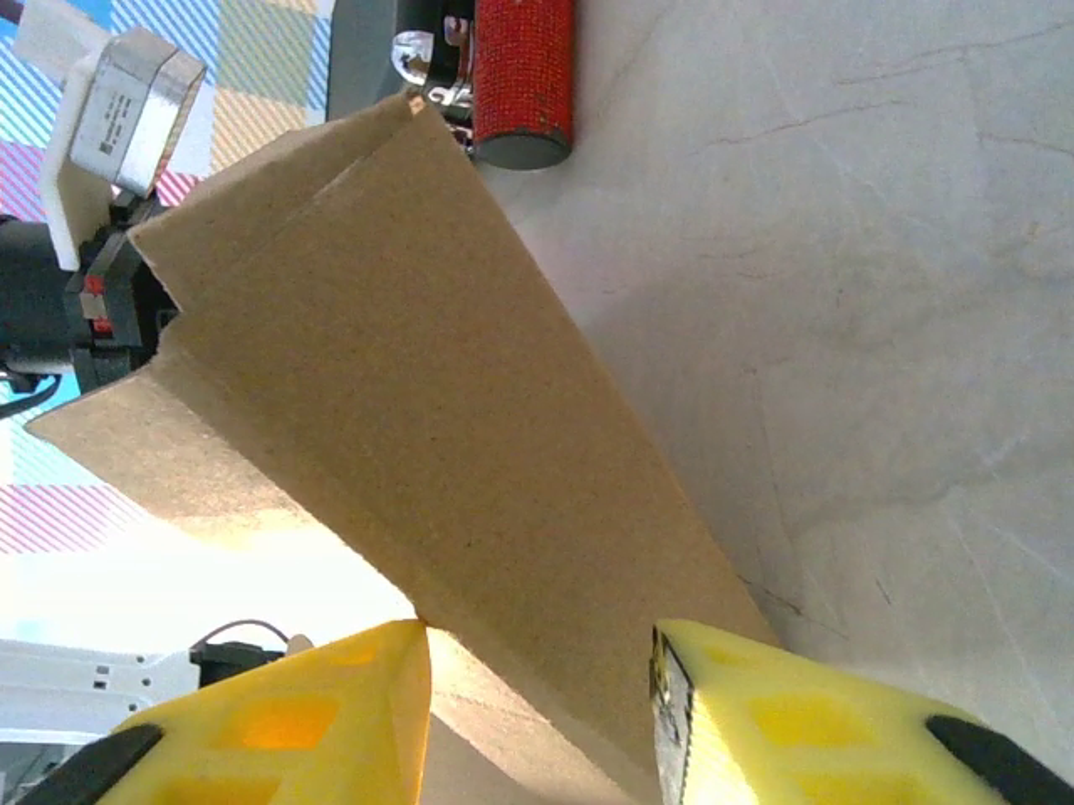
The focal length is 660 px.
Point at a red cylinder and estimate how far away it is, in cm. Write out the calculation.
Position in the image: (524, 67)
Opposite edges: (473, 83), (572, 85)
Size in the image = sqrt((572 - 473)^2 + (85 - 83)^2) = 99 px
Real size: about 3.9 cm
Depth = focal length * real size / size in the image = 660 * 3.9 / 99 = 26.0 cm
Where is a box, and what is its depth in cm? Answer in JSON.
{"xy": [375, 376], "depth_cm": 9.0}
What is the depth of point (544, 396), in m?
0.11
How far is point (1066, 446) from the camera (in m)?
0.10
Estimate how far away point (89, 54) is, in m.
0.20
